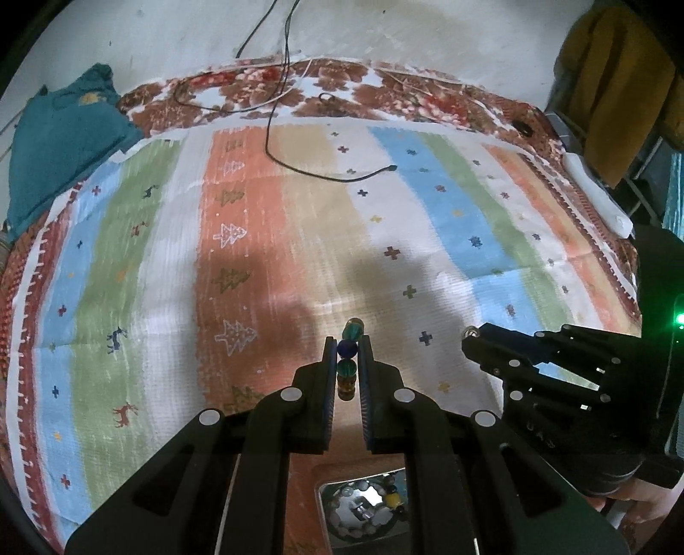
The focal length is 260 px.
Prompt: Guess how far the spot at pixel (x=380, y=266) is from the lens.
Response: roughly 304 millimeters

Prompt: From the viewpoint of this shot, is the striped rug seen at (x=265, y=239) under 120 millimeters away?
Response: no

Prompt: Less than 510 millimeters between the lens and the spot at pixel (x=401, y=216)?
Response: yes

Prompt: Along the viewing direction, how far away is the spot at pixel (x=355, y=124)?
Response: roughly 492 millimeters

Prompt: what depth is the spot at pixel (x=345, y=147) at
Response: roughly 428 millimeters

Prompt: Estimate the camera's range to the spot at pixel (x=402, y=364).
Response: roughly 251 millimeters

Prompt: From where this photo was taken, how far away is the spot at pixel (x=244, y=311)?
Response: roughly 248 millimeters

